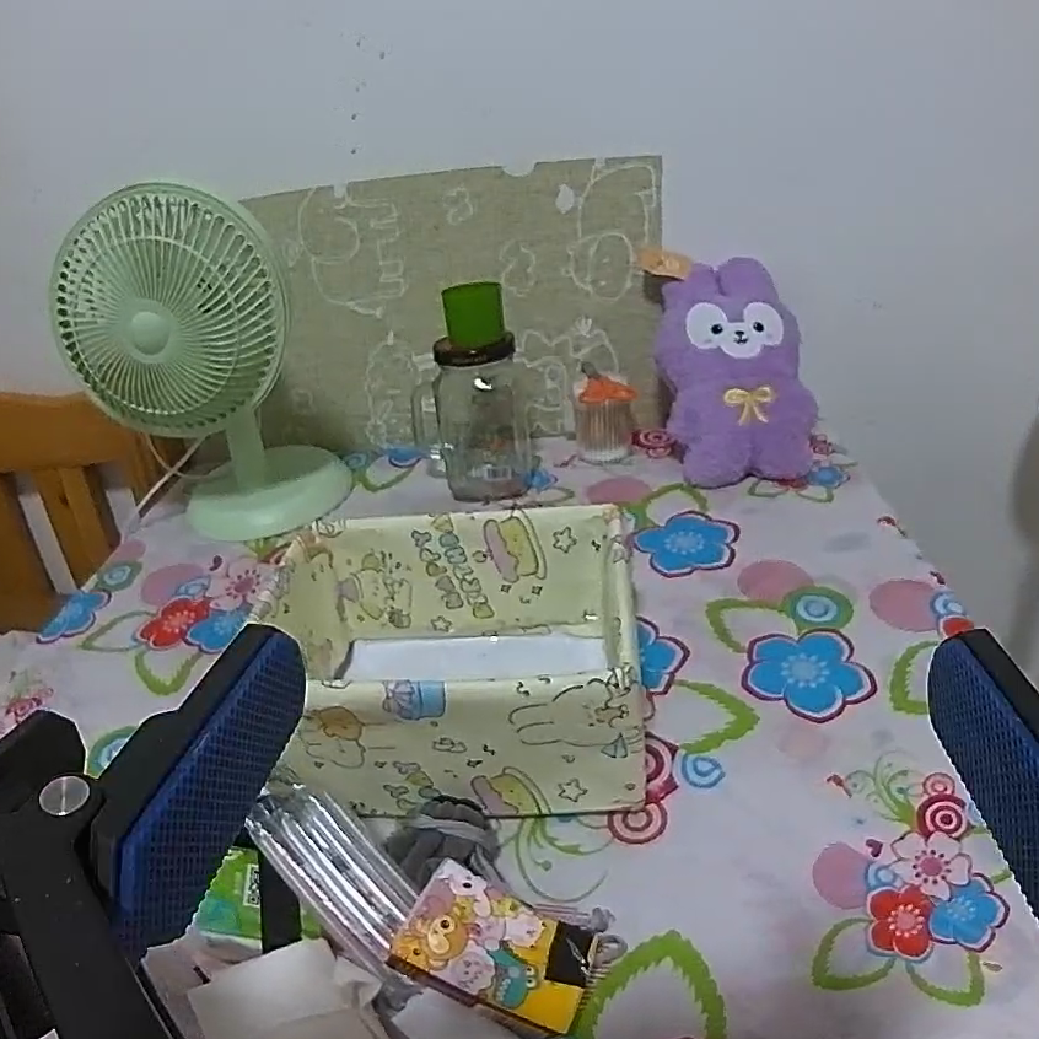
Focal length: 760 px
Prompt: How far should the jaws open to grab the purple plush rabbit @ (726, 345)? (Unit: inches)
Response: ~4.6 inches.

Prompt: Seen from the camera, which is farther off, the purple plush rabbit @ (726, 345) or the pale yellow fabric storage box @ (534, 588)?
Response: The purple plush rabbit.

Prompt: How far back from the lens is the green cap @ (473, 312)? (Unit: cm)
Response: ~61.6 centimeters.

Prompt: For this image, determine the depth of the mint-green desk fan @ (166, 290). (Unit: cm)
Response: ~49.0 centimeters.

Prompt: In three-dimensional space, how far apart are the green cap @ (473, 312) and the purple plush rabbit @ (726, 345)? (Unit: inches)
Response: ~8.8 inches.

